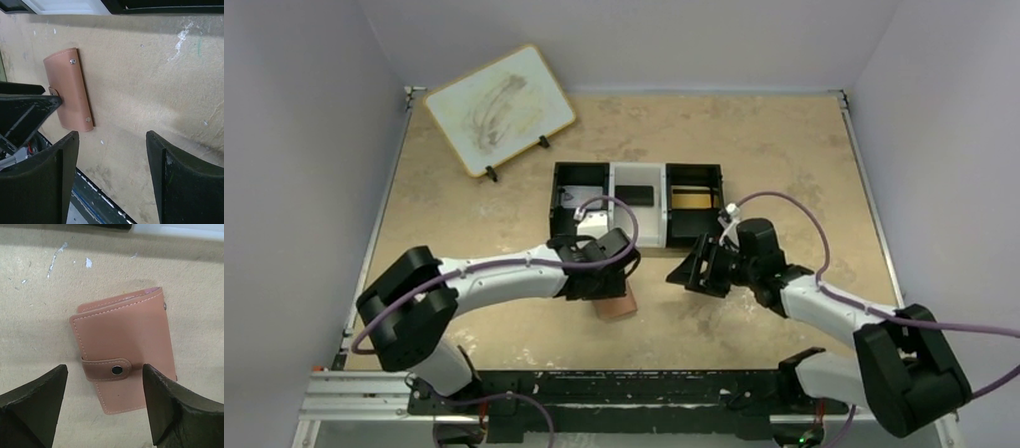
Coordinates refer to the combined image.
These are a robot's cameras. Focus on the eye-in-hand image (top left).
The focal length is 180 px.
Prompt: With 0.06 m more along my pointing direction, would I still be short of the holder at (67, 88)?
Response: yes

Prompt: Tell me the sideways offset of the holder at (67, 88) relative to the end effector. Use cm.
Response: For the holder at (67, 88): 5.8 cm to the left.

